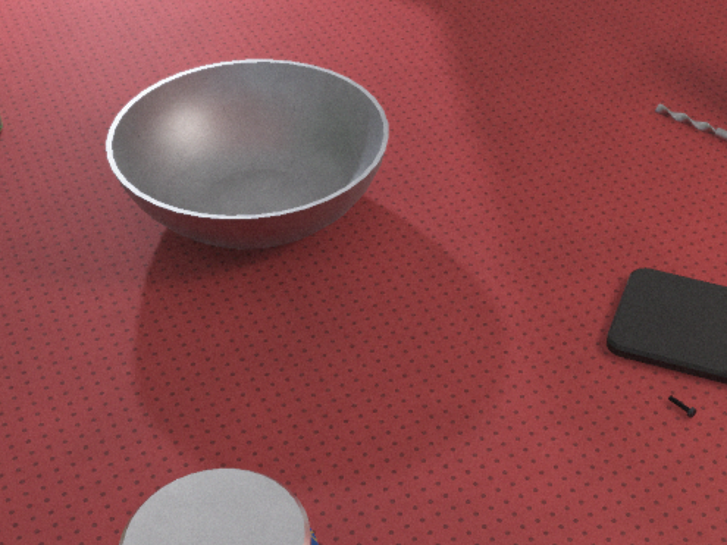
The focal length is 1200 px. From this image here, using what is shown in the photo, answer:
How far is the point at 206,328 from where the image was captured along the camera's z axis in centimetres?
69.5

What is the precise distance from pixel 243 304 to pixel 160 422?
0.097 m

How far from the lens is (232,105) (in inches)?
32.00

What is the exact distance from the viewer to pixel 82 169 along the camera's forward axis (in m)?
0.815

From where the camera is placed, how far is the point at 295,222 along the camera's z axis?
692 mm

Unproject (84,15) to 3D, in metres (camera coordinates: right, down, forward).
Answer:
(-0.218, -0.202, 0.970)

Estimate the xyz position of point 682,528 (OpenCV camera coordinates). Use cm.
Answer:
(15.6, 12.6, 57.6)

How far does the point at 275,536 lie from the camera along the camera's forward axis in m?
0.448

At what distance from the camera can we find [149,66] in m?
0.910

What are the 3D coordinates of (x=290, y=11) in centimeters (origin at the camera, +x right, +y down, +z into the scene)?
(-5.8, -20.9, 97.0)

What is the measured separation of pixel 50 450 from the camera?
63.1 cm

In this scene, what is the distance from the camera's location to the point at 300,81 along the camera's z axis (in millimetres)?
806

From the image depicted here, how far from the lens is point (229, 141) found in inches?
31.95
